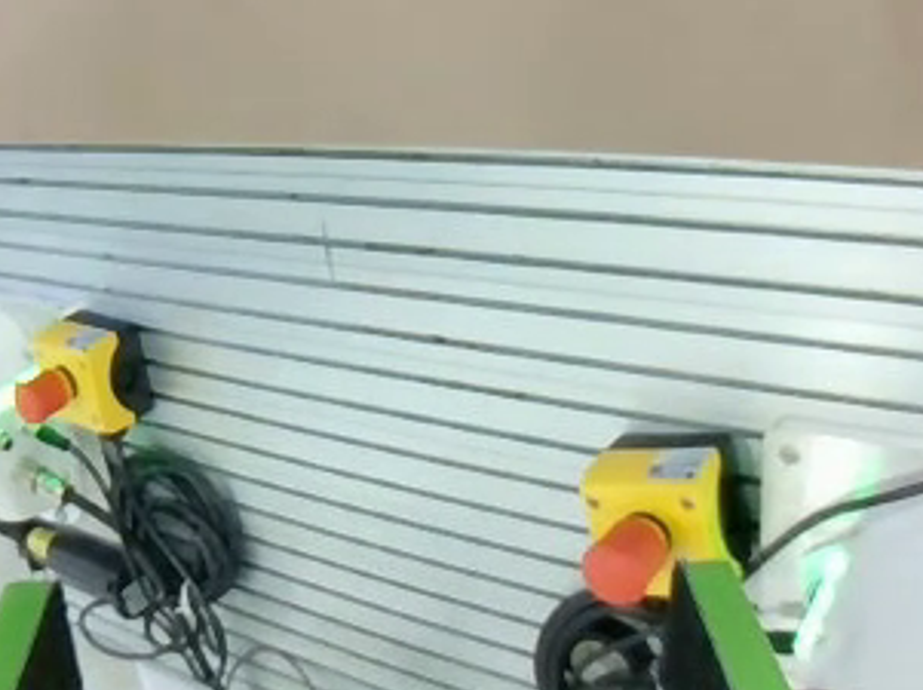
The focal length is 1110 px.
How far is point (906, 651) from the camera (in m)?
0.432
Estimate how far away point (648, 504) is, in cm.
57.5
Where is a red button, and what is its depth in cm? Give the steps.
Pixel: (620, 565)
Endpoints: (594, 594), (662, 527)
Apparent size = √((662 - 594)² + (594 - 527)²) = 95 px
Actual size ≈ 5.0 cm
Depth = focal length × actual size / apparent size = 1110 × 5.0 / 95 = 58.4 cm
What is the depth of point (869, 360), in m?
0.527
